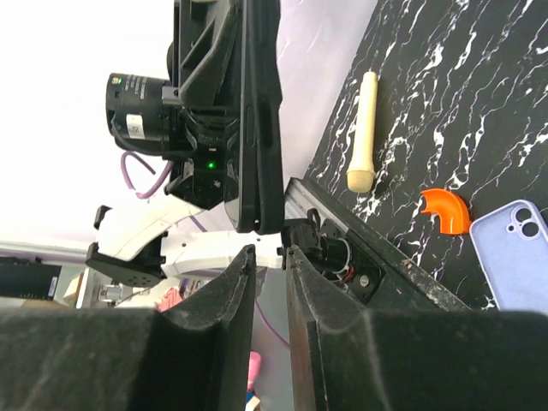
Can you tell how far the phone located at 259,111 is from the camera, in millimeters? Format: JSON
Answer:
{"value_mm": 146}
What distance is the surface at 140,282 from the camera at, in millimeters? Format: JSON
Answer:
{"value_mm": 533}
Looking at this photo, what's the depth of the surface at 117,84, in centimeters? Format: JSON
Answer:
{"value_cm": 28.8}
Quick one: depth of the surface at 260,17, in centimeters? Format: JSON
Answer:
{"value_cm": 14.1}
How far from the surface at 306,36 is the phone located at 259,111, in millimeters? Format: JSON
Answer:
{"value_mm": 677}
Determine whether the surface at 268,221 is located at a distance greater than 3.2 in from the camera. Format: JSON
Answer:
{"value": true}
